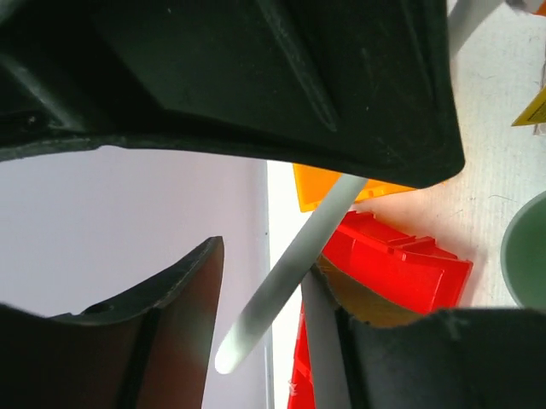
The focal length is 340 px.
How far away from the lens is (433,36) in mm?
60

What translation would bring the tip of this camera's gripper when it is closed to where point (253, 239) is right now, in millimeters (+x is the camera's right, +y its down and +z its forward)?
(-31, 49, 556)

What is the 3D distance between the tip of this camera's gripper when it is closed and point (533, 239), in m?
0.158

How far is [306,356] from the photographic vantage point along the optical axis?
492 mm

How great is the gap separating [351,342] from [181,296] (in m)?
0.049

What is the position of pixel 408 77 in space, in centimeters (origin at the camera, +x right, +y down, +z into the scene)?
(2.8, -2.6, 6.7)

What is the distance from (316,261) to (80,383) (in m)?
0.077

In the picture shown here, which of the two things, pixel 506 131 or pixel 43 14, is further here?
pixel 506 131

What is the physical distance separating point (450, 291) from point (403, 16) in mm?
336

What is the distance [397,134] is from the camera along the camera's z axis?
7.5 centimetres

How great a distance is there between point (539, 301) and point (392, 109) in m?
0.180

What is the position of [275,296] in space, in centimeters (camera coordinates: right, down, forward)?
(0.2, 2.9, 10.9)

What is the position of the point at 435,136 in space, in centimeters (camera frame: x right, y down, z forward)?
(3.7, -1.6, 7.6)

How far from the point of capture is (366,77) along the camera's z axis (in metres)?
0.066

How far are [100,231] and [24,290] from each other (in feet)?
0.424

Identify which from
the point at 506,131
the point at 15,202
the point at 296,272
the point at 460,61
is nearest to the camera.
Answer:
the point at 296,272

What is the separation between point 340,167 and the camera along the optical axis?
78mm

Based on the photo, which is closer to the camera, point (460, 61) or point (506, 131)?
point (506, 131)

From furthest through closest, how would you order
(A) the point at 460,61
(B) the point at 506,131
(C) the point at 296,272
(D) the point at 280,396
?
(D) the point at 280,396 > (A) the point at 460,61 > (B) the point at 506,131 > (C) the point at 296,272

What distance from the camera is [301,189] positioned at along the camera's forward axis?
1.471 ft

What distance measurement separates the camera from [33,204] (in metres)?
0.477

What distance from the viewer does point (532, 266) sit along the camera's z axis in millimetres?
190

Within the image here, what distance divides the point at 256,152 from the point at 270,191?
1.911 ft

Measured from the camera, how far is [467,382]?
0.029 meters

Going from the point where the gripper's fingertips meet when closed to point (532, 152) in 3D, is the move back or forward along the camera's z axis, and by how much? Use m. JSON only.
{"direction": "forward", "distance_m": 0.145}

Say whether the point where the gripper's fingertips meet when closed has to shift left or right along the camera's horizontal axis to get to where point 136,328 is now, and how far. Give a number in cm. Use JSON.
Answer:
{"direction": "left", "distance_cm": 1.8}

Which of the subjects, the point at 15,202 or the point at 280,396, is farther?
the point at 280,396
